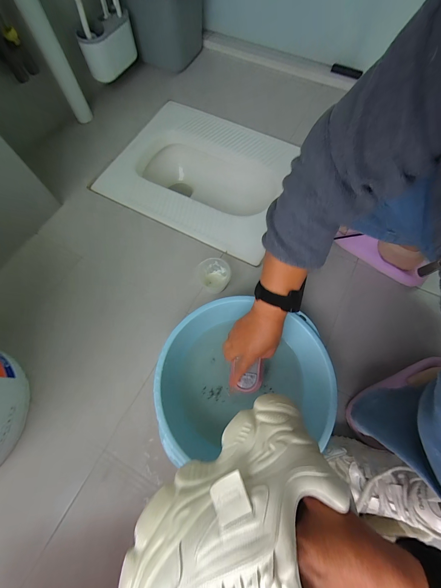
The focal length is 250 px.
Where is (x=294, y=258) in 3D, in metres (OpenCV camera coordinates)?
(0.095, -0.046, 0.318)

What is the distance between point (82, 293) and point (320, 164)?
0.547 metres

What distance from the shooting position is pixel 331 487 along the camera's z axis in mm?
227

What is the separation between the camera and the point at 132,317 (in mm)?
582

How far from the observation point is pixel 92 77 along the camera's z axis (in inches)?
30.25

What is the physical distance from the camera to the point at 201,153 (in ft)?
2.573

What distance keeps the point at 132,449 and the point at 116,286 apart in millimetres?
345

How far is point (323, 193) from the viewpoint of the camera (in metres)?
0.261

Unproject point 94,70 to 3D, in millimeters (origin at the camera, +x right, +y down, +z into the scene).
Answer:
(-417, -739, 815)

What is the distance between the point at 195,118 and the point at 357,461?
3.090ft

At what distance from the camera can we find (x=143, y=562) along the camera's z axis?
0.220m

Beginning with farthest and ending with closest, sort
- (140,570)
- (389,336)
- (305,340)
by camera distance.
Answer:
(389,336) > (305,340) > (140,570)

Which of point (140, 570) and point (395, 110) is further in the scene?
point (140, 570)

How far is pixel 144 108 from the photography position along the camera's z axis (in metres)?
0.963

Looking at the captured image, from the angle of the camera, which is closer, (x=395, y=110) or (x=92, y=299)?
(x=395, y=110)

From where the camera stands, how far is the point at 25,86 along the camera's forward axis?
0.645m

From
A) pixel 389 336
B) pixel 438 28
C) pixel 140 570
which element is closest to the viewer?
pixel 438 28

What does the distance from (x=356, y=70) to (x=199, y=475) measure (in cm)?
124.4

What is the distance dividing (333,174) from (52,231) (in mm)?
678

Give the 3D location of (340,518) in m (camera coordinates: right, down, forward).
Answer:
(0.103, 0.192, 0.211)

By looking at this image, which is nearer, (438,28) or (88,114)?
(438,28)

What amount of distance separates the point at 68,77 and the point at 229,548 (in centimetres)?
106.9

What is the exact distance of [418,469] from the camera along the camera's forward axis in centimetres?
23.7
